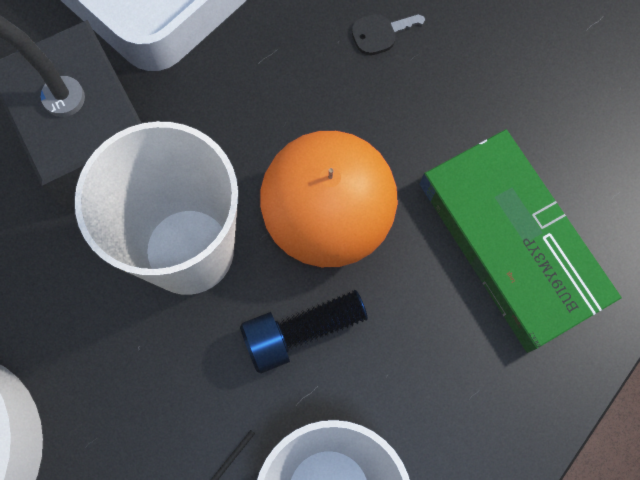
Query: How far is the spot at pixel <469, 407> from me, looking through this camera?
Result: about 17.2 inches
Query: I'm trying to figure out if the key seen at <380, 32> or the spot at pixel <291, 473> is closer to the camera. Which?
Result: the spot at pixel <291, 473>
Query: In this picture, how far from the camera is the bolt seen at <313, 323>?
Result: about 16.8 inches
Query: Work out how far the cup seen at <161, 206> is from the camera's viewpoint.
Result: about 17.6 inches
